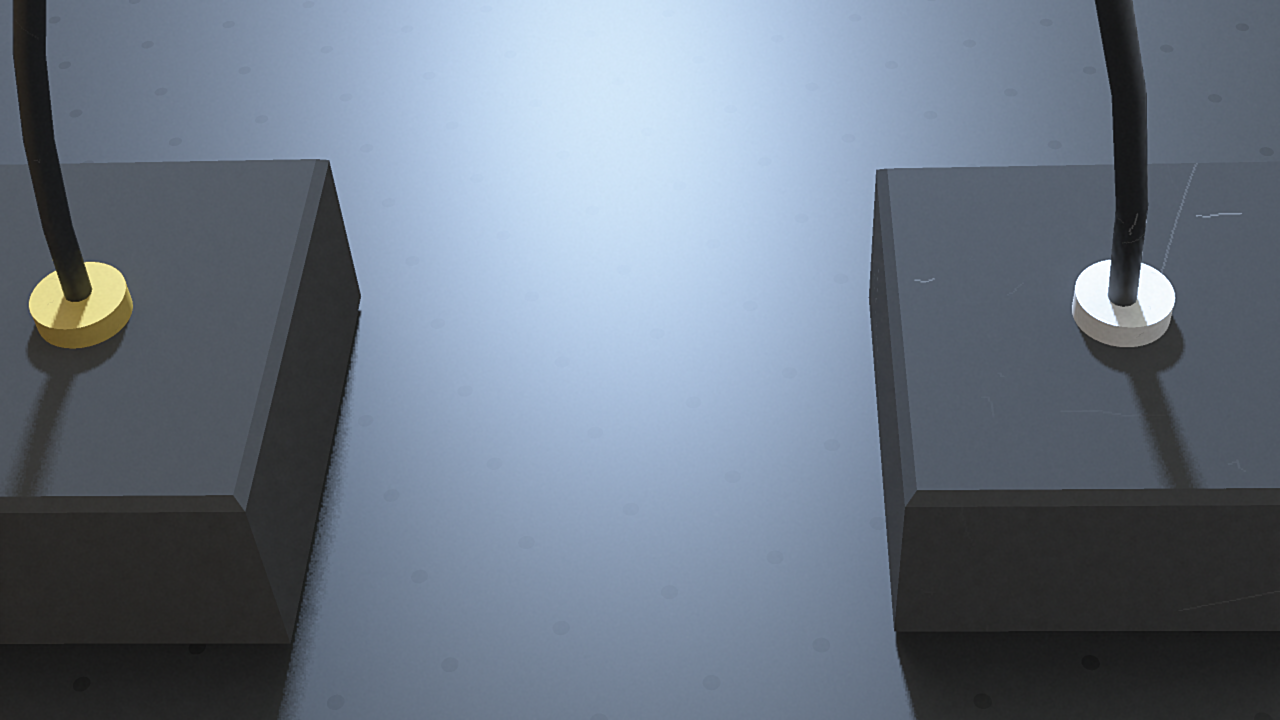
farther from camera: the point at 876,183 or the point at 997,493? The point at 876,183.
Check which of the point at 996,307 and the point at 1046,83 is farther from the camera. The point at 1046,83.
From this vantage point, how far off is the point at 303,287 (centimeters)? Around 33.8 centimetres.
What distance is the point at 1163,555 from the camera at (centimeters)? Around 30.2 centimetres.
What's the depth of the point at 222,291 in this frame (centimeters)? Around 33.2 centimetres.
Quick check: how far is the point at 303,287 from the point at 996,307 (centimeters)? Around 13.0 centimetres.
